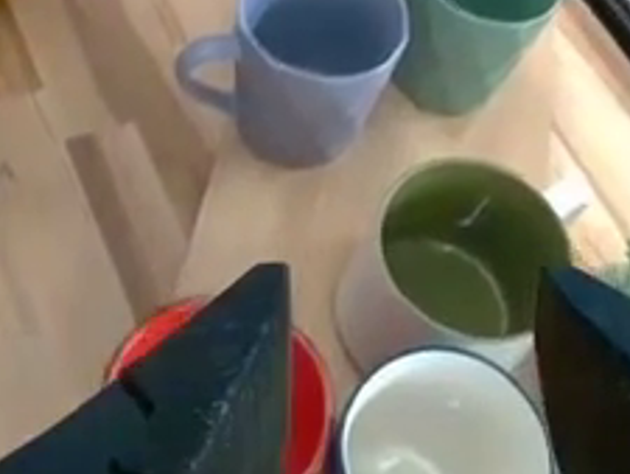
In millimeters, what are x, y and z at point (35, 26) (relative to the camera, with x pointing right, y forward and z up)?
(-184, 589, 139)

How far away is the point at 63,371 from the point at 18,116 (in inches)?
6.54

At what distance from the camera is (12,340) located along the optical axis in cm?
49.6

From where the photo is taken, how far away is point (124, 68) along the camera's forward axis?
0.586m

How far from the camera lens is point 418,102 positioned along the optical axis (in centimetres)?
55.2

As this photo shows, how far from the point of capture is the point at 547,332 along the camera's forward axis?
10.4cm

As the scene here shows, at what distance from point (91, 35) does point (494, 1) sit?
0.264 meters

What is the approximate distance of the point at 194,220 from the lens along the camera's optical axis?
548 millimetres

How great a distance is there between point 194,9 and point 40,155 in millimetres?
153

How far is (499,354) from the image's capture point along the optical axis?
0.395 meters

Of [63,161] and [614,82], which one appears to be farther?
[614,82]

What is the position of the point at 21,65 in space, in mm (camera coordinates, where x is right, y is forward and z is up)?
(-187, 574, 110)

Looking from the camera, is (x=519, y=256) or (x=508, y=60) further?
(x=508, y=60)

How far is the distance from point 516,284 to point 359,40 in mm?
156

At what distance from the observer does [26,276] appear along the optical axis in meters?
0.514

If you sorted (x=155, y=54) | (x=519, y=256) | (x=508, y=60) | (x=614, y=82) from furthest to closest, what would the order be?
(x=614, y=82), (x=155, y=54), (x=508, y=60), (x=519, y=256)

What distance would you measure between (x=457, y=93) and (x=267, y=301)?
45.7cm

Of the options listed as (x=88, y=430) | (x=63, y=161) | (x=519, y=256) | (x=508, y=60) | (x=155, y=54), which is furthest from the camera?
(x=155, y=54)

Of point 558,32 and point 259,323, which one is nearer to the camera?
point 259,323

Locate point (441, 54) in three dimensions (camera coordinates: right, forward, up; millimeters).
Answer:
(71, 501, 103)

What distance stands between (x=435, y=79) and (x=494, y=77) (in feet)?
0.111

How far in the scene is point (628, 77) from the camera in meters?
0.659

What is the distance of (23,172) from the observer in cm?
54.2
